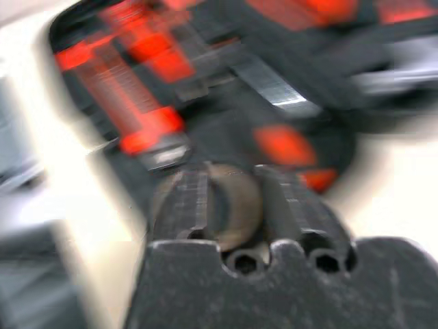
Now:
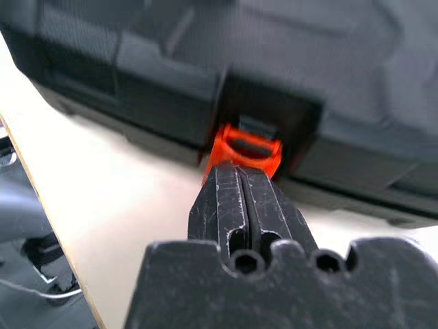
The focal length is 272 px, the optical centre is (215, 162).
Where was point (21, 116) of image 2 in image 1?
[53, 163]
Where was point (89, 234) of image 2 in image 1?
[98, 252]
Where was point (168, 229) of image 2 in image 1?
hidden
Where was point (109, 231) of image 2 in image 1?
[111, 249]
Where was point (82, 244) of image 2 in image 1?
[93, 259]
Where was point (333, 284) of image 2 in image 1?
on the gripper
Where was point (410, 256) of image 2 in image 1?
on the gripper
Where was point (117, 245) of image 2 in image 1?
[116, 260]
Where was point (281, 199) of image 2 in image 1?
on the gripper
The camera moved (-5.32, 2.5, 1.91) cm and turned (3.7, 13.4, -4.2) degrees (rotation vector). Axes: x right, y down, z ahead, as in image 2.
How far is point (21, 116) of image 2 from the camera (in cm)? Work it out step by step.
Match in image 1: (53, 163)
Lens distortion: small
With the camera's turn undone = (53, 163) rotated by (-3.7, -13.4, 4.2) degrees = (-50, 166)
Shift in x = -50 − 21 = -71 px
Pixels from centre = -50 − 215 = -265 px
Depth = (focal length × move right − pixels from centre × move ahead) ÷ shift = (272 × (-5.32) − (-265) × 1.91) ÷ (-71) = (-1447.04 − (-506.15)) ÷ (-71) = -940.89 ÷ (-71) = 13.3 cm
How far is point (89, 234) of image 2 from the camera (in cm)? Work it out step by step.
Match in image 1: (98, 252)
Lens distortion: small
With the camera's turn undone = (98, 252) rotated by (-3.7, -13.4, 4.2) degrees = (-1, 274)
Shift in x = -1 − 89 = -90 px
Pixels from centre = -1 − 215 = -216 px
Depth = (focal length × move right − pixels from centre × move ahead) ÷ shift = (272 × (-5.32) − (-216) × 1.91) ÷ (-90) = (-1447.04 − (-412.56)) ÷ (-90) = -1034.48 ÷ (-90) = 11.5 cm
